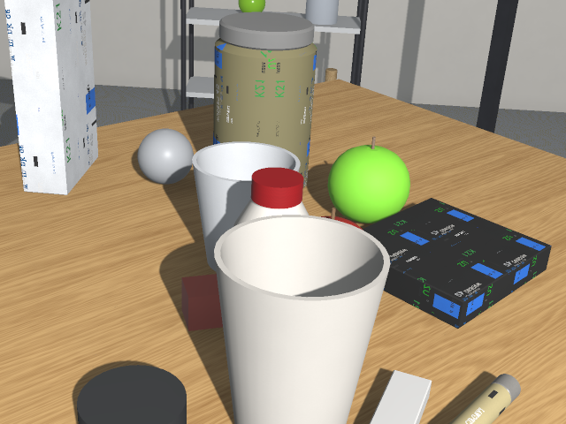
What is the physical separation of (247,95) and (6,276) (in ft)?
0.75

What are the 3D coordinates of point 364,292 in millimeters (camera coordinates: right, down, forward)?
(36, 36, 338)

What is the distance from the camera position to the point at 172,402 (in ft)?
1.25

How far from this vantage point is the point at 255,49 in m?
0.60

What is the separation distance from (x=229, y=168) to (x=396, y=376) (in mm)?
212

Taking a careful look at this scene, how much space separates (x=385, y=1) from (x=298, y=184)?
2.54 meters

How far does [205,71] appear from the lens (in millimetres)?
2960

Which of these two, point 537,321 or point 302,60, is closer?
point 537,321

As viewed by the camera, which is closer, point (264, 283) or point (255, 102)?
point (264, 283)

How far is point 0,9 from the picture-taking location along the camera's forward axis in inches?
113.17

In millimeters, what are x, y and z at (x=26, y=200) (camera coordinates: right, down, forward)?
(-213, -9, 637)

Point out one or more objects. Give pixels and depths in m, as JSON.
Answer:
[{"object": "box", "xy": [455, 260], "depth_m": 0.540}, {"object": "cup", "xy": [296, 335], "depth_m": 0.339}]

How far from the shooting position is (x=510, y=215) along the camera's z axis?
2.173 feet

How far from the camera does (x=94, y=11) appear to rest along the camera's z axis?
9.415 feet

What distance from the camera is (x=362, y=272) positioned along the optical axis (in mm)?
390

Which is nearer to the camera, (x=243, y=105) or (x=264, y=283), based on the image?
(x=264, y=283)

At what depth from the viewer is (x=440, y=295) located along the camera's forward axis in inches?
19.77
